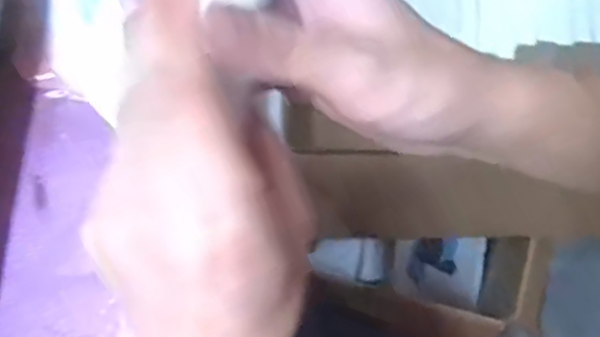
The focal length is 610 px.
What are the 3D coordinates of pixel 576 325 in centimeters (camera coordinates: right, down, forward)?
(49.2, 28.0, 107.9)

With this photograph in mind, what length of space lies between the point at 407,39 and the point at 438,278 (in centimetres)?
80.6

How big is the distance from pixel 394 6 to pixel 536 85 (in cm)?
6.8

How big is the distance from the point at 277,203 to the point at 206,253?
3.4 cm

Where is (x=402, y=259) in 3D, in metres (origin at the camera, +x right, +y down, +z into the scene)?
(0.162, 0.144, 0.964)

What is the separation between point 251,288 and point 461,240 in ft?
2.657

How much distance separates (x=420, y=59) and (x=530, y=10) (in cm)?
58.8

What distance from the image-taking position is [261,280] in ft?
0.714

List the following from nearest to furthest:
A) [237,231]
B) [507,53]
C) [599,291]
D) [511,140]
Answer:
1. [237,231]
2. [511,140]
3. [507,53]
4. [599,291]

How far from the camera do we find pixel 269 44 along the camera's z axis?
0.638ft

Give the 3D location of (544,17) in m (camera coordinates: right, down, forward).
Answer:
(0.295, -0.182, 0.731)

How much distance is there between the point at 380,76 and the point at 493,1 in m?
0.597

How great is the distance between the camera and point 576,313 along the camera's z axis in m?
1.081

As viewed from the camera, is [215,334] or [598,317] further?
[598,317]

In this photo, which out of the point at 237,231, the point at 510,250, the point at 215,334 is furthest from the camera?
the point at 510,250

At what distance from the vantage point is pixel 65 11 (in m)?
0.334

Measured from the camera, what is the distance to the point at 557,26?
728 millimetres

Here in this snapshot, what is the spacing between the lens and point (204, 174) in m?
0.198

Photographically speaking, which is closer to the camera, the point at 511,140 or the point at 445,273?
the point at 511,140

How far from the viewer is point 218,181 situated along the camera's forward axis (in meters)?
0.199

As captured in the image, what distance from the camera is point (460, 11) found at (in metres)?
0.740

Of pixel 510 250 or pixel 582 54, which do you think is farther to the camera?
pixel 510 250

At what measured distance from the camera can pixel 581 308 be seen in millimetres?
1080
